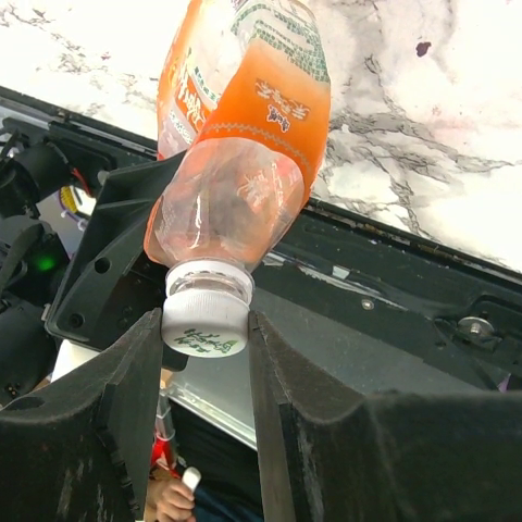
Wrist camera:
Would the white cap near (203, 320) be narrow enough to fit between fingers spread 2 inches apart?
A) No
B) Yes
B) Yes
Image-space vertical direction of the white cap near (203, 320) relative to the wide orange bottle: up or down?
A) down
B) up
A) down
